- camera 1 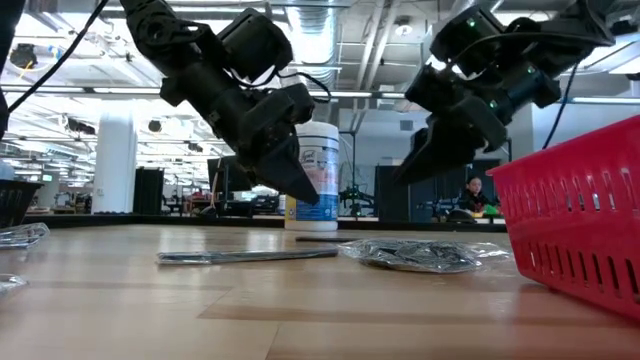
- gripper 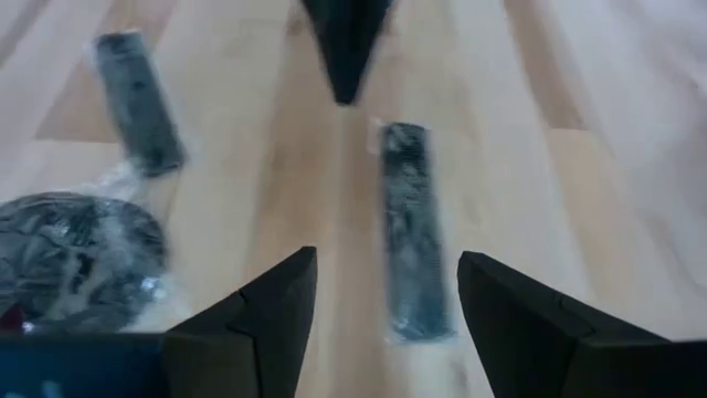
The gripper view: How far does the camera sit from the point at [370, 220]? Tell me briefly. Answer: Close to 19.3 centimeters.
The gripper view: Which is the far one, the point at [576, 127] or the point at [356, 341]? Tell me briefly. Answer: My answer is the point at [576, 127].
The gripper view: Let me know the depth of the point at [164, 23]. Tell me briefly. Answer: The point at [164, 23] sits about 26.1 centimeters away.
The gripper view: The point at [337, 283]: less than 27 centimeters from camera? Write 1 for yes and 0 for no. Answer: 1
